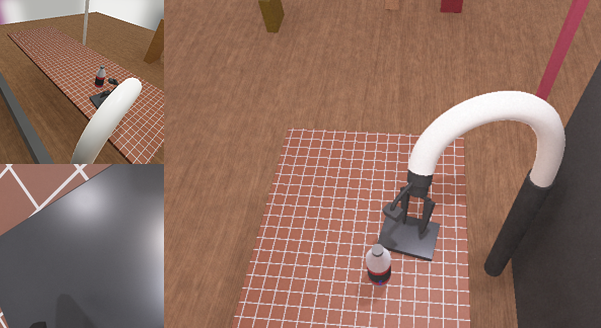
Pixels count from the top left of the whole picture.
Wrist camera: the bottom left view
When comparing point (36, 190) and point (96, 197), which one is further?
point (36, 190)

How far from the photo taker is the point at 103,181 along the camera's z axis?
0.408 ft

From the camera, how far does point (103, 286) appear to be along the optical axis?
0.420ft

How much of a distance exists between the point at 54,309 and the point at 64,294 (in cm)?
1.2

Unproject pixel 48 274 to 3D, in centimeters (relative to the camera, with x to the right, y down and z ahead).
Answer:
(-2.0, 1.7, 14.2)

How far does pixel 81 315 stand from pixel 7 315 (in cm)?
5.2

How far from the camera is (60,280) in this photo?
13.9 centimetres

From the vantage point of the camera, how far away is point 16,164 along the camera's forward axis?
0.172m

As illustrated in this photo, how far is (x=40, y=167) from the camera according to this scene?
0.164 meters

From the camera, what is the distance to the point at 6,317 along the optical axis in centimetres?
15.7

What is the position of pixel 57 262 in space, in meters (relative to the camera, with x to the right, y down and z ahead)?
(-0.014, 0.009, 0.139)

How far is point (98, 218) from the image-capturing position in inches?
4.99

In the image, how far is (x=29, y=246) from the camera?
147 mm

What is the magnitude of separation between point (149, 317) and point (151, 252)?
3.3cm

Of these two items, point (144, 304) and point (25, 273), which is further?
point (25, 273)

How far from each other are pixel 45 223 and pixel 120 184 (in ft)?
0.160
